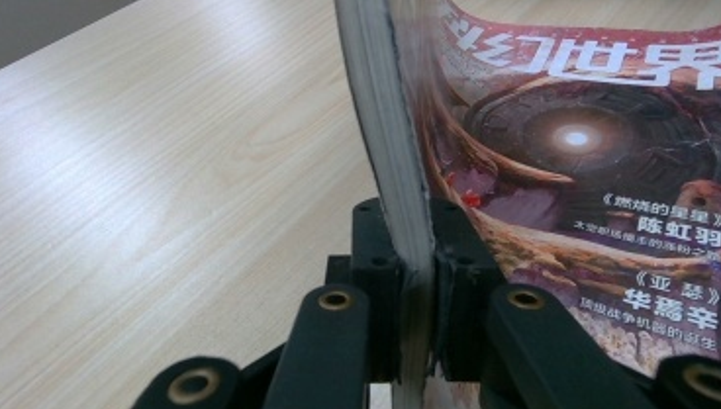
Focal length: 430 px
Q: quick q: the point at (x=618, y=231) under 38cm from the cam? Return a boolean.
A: true
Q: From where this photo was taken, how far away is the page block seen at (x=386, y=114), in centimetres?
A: 7.3cm
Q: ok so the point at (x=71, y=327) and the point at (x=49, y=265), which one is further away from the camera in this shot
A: the point at (x=49, y=265)
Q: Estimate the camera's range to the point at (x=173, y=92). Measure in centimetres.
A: 31.5cm
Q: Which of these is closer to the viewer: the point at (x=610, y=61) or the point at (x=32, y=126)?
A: the point at (x=610, y=61)
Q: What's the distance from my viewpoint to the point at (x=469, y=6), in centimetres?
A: 31.7cm
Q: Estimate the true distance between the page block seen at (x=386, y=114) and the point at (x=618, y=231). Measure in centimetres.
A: 13.0cm
